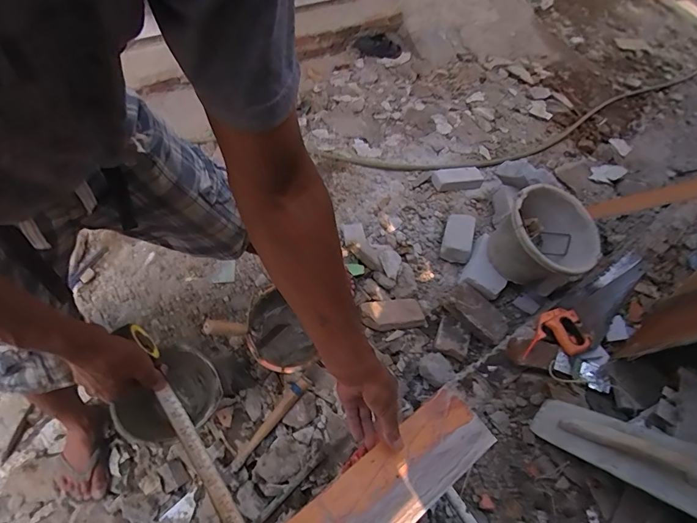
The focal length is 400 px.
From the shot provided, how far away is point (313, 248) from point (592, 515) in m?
1.003

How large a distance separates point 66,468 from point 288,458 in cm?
56.0

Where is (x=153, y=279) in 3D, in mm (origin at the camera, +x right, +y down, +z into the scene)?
(-619, 57, 1268)

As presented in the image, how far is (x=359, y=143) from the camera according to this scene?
63.69 inches

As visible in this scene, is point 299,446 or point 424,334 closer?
point 299,446

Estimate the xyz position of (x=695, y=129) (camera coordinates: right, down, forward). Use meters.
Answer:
(1.688, -0.641, 1.939)

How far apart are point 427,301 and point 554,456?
1.788 ft

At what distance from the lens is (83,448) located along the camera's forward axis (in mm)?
1000

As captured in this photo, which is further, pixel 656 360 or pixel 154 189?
pixel 656 360

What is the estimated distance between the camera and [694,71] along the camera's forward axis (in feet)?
6.748

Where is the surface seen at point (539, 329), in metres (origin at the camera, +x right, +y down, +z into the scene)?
(0.560, 0.200, 1.169)

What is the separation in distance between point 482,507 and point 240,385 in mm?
695

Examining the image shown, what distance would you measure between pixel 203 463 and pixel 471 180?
1.363 meters

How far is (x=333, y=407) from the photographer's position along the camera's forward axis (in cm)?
113.3

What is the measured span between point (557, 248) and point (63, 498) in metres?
1.571

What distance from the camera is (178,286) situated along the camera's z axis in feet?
4.143

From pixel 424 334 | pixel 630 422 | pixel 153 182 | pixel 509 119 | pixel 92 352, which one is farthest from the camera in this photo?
pixel 509 119

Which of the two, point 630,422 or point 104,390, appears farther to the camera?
point 630,422

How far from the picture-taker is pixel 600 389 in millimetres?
1099

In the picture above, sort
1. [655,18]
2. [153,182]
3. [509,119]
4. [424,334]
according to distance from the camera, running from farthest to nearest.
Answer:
1. [655,18]
2. [509,119]
3. [424,334]
4. [153,182]

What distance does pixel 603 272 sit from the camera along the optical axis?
1334 millimetres

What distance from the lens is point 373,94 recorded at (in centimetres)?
182.6

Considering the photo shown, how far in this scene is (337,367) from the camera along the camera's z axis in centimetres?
49.7
